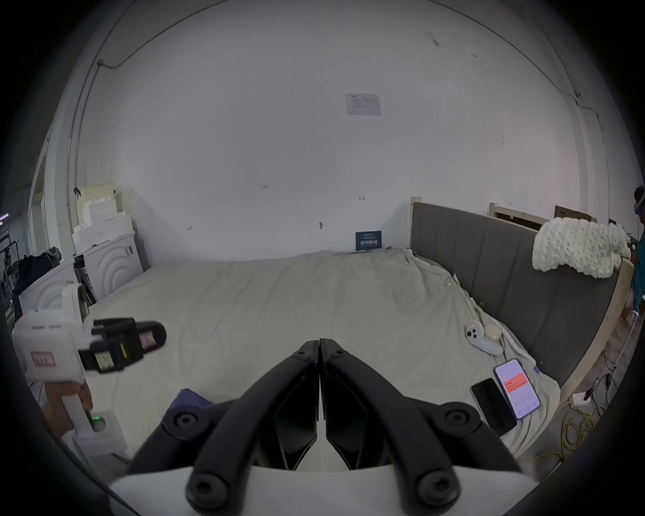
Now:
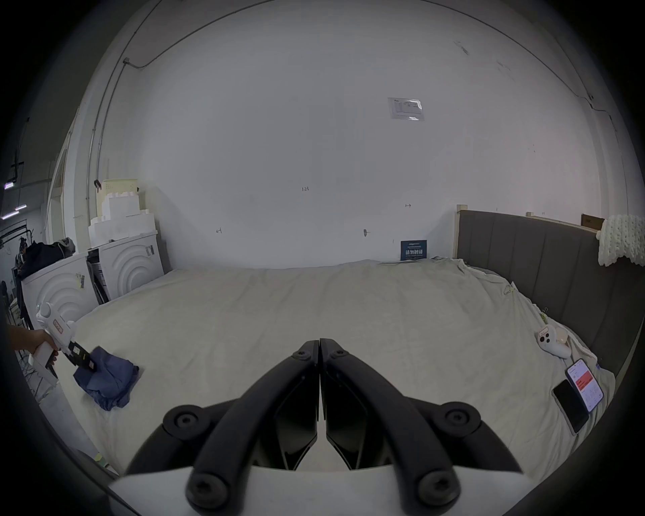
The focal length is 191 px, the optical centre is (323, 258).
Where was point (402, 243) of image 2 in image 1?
[357, 234]
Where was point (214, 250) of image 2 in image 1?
[187, 246]
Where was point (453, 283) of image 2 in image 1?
[394, 274]
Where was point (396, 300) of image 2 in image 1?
[335, 289]
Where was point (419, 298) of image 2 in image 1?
[356, 288]
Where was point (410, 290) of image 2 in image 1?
[351, 280]
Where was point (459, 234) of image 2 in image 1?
[412, 225]
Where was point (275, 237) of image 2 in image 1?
[239, 232]
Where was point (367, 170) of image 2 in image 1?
[321, 166]
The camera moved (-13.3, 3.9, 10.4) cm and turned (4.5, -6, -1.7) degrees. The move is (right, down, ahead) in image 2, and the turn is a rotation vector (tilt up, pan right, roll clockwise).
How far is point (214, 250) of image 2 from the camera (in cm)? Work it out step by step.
In image 1: (187, 246)
Lens distortion: too large to triangulate
Estimated depth ≈ 123.9 cm
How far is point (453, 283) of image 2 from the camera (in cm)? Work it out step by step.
In image 1: (394, 274)
Lens distortion: too large to triangulate
Estimated depth ≈ 66.3 cm
